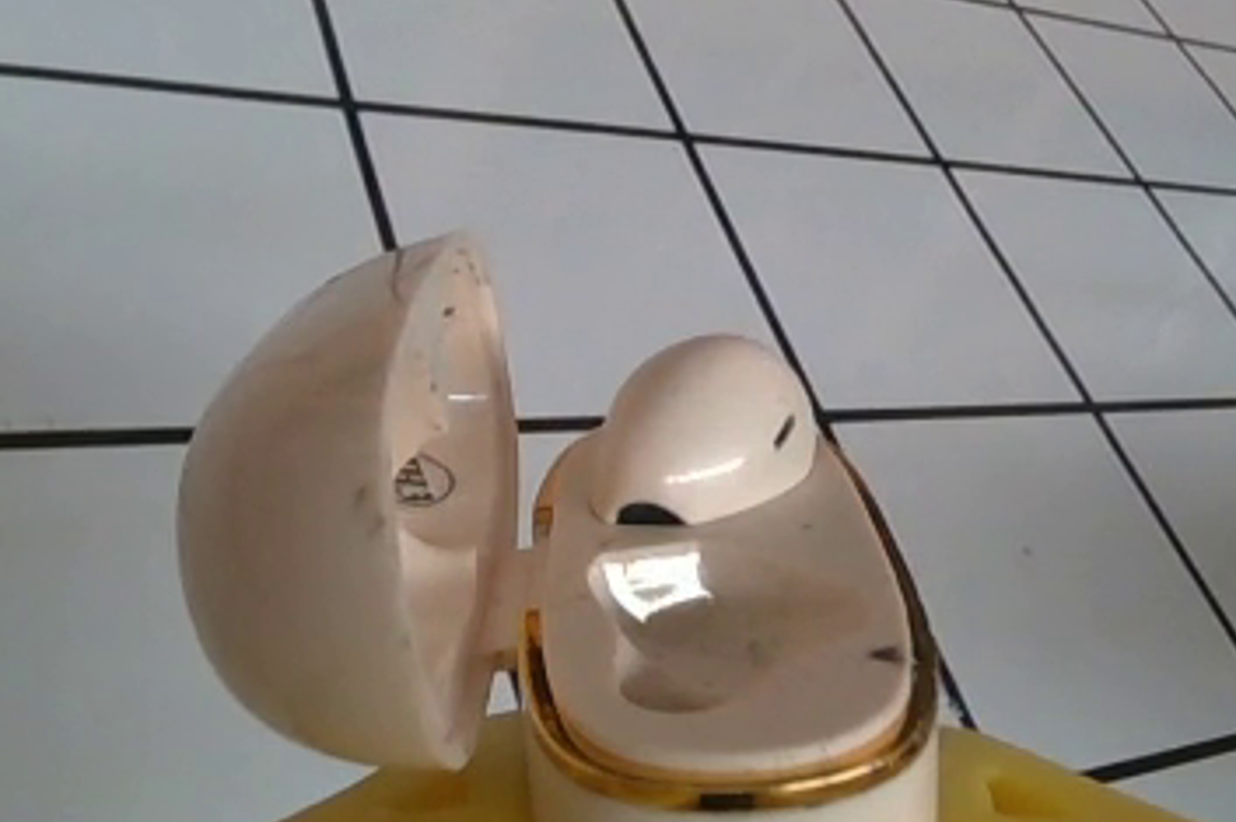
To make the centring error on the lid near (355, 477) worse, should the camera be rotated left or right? Right.
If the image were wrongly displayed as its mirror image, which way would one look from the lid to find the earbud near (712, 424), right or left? Left.
